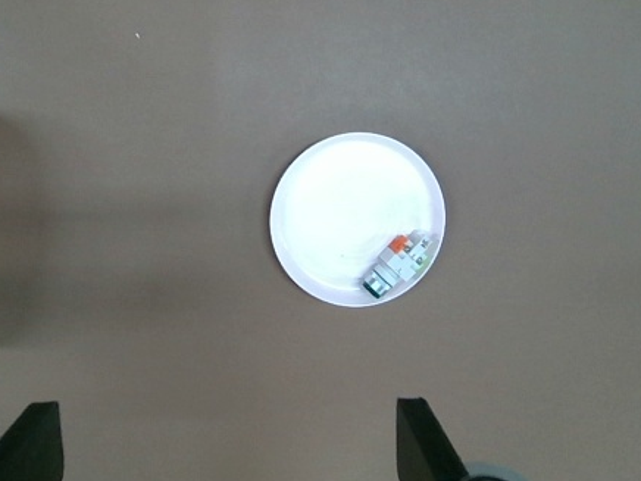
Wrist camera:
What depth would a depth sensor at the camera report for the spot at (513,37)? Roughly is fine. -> Approximately 60 cm
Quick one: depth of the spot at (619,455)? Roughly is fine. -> Approximately 70 cm
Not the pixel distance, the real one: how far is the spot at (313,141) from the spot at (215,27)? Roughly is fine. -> Approximately 16 cm
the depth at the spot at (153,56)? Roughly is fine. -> Approximately 56 cm
